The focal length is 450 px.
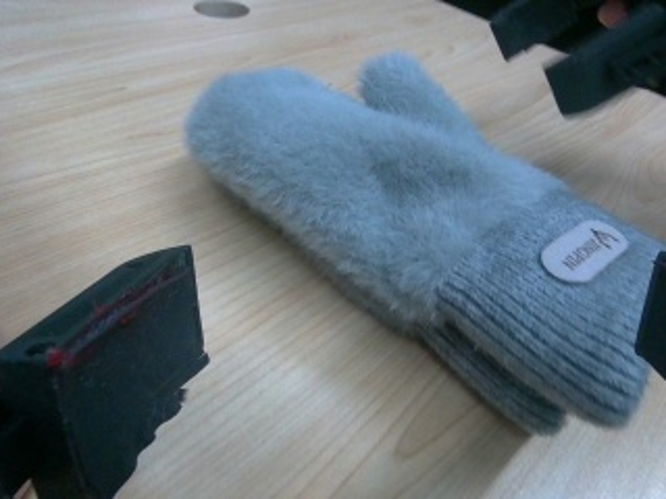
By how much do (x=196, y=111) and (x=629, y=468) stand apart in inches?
8.80

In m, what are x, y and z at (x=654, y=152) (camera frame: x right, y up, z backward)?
(0.241, 0.073, -0.315)

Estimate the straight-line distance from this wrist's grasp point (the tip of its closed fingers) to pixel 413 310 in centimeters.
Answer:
5.2

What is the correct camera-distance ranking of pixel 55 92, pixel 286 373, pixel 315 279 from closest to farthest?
pixel 286 373 < pixel 315 279 < pixel 55 92

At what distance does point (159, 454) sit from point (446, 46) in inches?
16.30

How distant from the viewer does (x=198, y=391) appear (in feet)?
0.538

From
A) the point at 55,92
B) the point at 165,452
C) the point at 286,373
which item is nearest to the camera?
the point at 165,452

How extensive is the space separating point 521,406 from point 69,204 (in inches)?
8.60

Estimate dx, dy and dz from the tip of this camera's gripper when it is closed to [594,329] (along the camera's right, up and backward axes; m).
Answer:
(0.055, -0.016, -0.012)

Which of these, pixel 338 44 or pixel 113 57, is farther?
pixel 338 44

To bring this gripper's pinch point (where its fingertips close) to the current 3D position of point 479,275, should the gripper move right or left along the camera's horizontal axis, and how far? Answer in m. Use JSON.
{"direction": "right", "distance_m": 0.028}

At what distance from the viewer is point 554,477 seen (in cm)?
14.8

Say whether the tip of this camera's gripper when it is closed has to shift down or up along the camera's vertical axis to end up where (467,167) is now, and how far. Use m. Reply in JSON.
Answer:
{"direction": "up", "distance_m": 0.039}

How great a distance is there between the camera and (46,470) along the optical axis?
6.1cm

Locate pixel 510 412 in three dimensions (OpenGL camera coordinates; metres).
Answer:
(0.061, -0.056, -0.150)

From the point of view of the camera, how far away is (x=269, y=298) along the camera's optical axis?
0.196 m

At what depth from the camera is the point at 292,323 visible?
0.188 m

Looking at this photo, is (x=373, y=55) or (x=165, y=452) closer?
(x=165, y=452)

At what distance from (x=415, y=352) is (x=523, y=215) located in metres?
0.069

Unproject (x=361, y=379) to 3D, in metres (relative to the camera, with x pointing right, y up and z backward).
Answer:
(0.011, -0.049, -0.171)

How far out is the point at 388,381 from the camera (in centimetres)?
17.1

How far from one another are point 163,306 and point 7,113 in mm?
274

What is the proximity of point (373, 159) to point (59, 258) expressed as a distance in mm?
141

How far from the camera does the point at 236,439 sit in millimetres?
153

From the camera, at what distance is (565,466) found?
0.150 metres

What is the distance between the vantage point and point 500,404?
0.499 ft

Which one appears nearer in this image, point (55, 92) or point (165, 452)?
point (165, 452)
